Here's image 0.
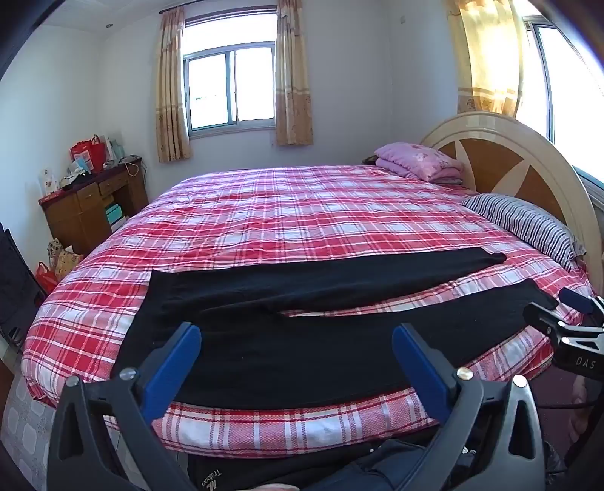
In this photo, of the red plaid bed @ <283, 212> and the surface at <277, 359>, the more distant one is the red plaid bed @ <283, 212>.
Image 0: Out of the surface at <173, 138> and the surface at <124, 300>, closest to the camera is the surface at <124, 300>.
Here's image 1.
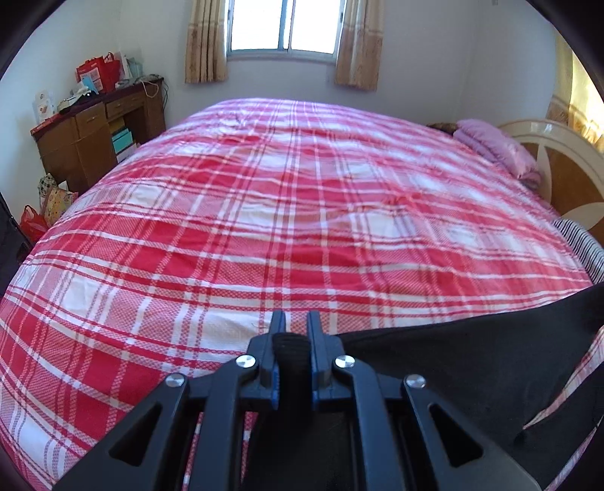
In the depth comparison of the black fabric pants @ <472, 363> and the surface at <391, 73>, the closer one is the black fabric pants @ <472, 363>.
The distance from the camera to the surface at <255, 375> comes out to 8 centimeters.
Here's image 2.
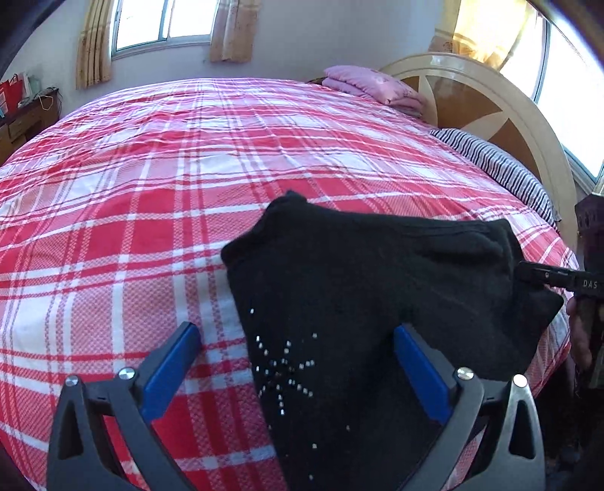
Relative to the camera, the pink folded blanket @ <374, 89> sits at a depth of 86 centimeters.
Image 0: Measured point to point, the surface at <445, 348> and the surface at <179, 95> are 255 centimeters apart.
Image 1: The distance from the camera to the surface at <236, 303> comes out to 18 centimeters.
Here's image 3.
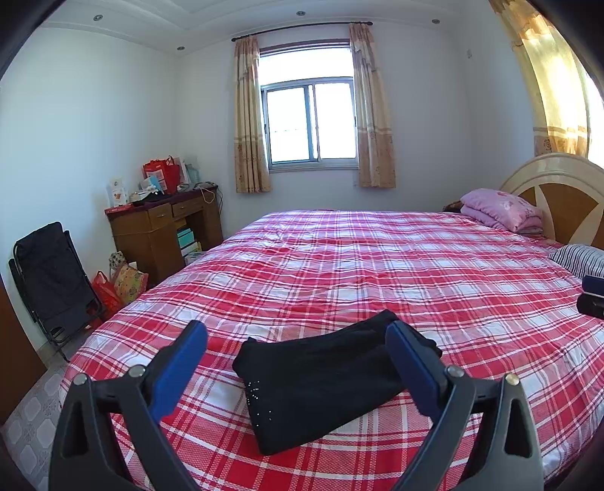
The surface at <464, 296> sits 43 centimeters from the camera.
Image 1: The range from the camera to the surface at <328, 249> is 24 centimeters.
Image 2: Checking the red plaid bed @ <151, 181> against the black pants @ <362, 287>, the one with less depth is the black pants.
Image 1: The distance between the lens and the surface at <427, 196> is 36 centimeters.
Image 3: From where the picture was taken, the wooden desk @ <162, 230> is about 156 centimeters away.
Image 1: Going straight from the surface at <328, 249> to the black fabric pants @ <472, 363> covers 19 centimeters.
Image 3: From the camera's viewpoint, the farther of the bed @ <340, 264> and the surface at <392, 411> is the bed @ <340, 264>.
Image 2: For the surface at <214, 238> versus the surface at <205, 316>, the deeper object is the surface at <214, 238>.
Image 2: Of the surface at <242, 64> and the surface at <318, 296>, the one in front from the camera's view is the surface at <318, 296>.
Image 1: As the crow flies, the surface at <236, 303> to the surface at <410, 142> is 76 centimeters.
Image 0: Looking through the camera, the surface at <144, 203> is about 202 centimeters away.
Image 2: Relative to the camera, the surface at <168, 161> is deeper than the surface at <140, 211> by 6 centimeters.
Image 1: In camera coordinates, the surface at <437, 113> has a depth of 148 centimeters.
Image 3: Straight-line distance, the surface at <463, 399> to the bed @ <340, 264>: 61 centimeters.
